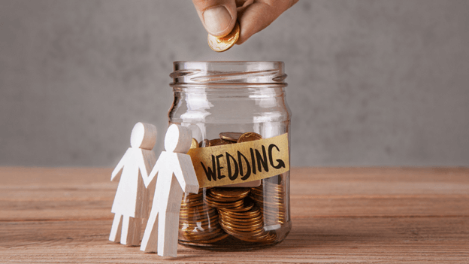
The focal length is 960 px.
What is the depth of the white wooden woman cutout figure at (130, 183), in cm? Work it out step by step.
Endpoints: (140, 122), (124, 245)
Physical size ≈ 7.0 cm
Apparent size = √((140 − 124)² + (245 − 122)²) = 124 px
Distance = focal length × physical size ÷ apparent size = 960 × 7.0 ÷ 124 = 54.2 cm
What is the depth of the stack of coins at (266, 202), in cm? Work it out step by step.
Endpoints: (267, 181), (267, 230)
Physical size ≈ 2.7 cm
Apparent size = 230 − 181 = 49 px
Distance = focal length × physical size ÷ apparent size = 960 × 2.7 ÷ 49 = 52.9 cm
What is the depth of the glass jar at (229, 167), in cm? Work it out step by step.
Endpoints: (229, 61), (228, 249)
Physical size ≈ 10.5 cm
Apparent size = √((229 − 228)² + (249 − 61)²) = 188 px
Distance = focal length × physical size ÷ apparent size = 960 × 10.5 ÷ 188 = 53.6 cm
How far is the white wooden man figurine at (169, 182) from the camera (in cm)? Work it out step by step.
Endpoints: (187, 128), (145, 252)
Physical size ≈ 7.0 cm
Apparent size = √((187 − 145)² + (252 − 128)²) = 131 px
Distance = focal length × physical size ÷ apparent size = 960 × 7.0 ÷ 131 = 51.3 cm
